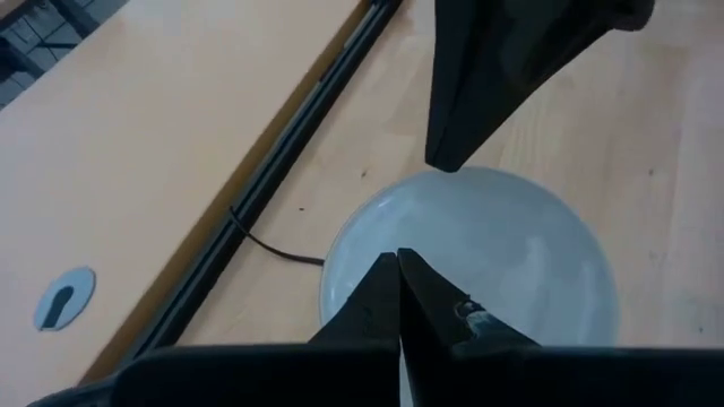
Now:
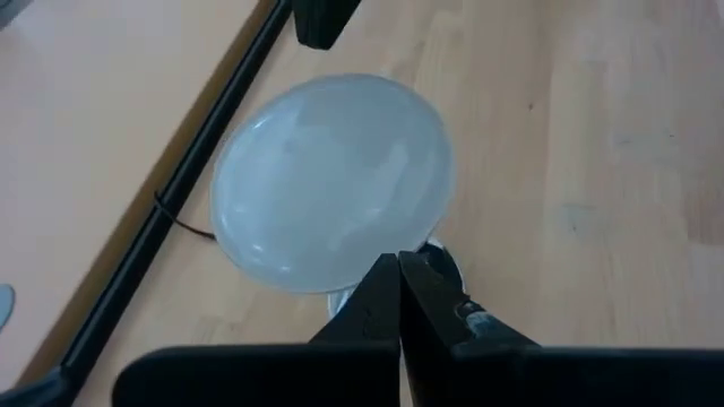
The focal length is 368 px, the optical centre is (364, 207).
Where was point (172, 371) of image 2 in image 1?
on the gripper
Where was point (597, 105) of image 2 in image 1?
out of view
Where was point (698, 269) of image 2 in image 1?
out of view
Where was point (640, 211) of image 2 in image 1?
out of view
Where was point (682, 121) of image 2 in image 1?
out of view
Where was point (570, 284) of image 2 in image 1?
hidden
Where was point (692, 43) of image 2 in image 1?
out of view
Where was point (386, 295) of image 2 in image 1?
on the gripper
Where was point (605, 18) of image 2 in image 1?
out of view
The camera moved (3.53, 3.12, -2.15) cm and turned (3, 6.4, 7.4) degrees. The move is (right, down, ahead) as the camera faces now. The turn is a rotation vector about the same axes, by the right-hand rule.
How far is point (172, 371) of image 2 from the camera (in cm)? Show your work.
Match in image 1: it moves with the camera, so can't triangulate
Depth ≈ 3.5 cm
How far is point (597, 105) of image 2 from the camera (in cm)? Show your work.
Match in image 1: out of view, so can't triangulate
Depth ≈ 32.5 cm
